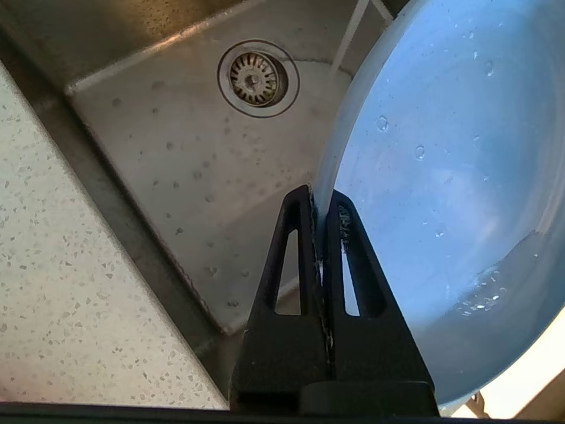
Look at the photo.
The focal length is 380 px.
**Question:** how much deeper in the frame is point (223, 245) than point (533, 221)
**Answer:** 273 millimetres

**Question:** Give me the depth of point (92, 150).
**Answer:** 449 millimetres

**Question:** How far back from the lens is the round drain strainer at (257, 79)?
**Answer:** 547 millimetres

**Question:** Give me the depth of the steel sink at (180, 153).
**Answer:** 494 millimetres

